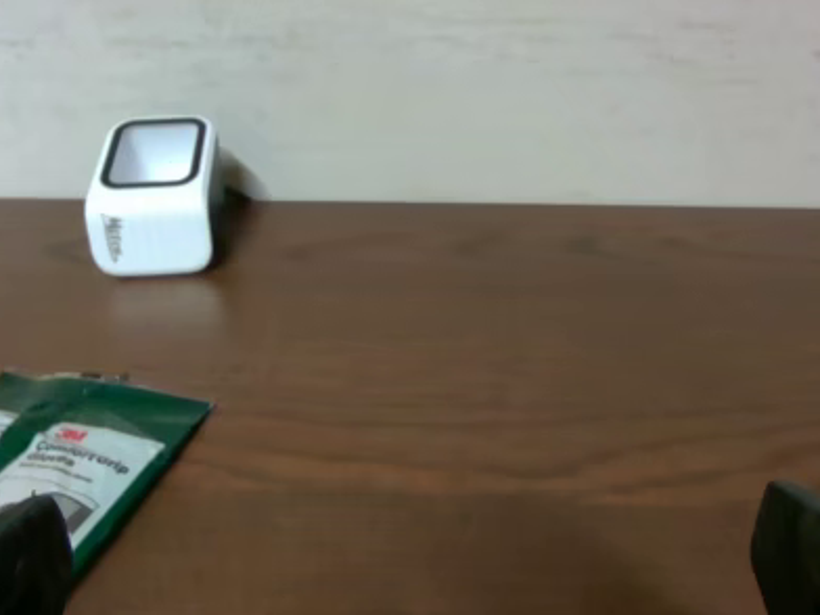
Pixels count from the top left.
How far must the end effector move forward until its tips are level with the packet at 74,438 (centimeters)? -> About 20.1 centimeters
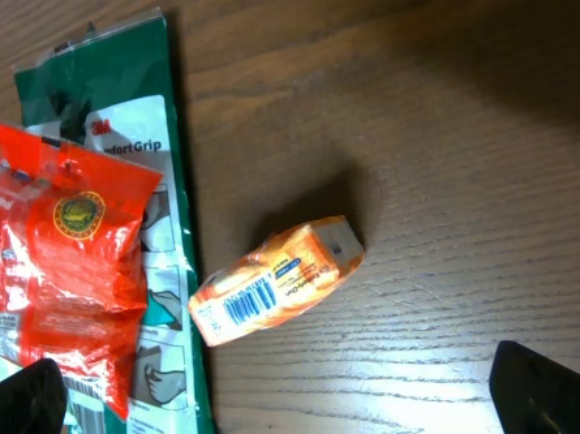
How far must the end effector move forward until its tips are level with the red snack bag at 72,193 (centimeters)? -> About 14.0 centimeters
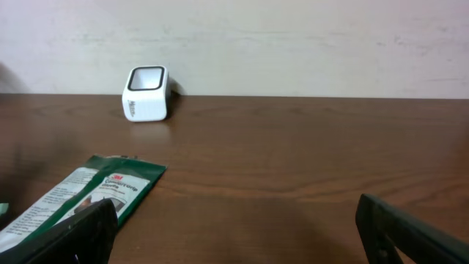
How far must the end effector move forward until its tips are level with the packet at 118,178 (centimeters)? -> About 20.1 centimeters
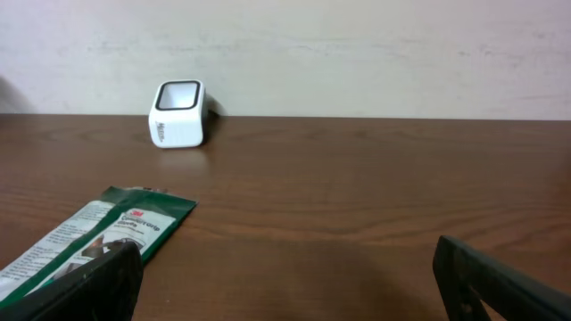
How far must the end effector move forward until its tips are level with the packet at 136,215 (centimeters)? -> About 20.1 centimeters
